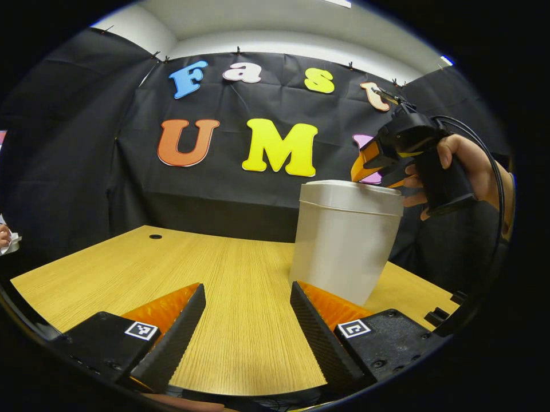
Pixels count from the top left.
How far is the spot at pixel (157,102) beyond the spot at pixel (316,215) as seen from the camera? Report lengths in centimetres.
33.8 cm

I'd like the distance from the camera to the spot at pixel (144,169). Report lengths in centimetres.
67.2 cm

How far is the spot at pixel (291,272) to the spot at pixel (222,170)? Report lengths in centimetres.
55.0 cm

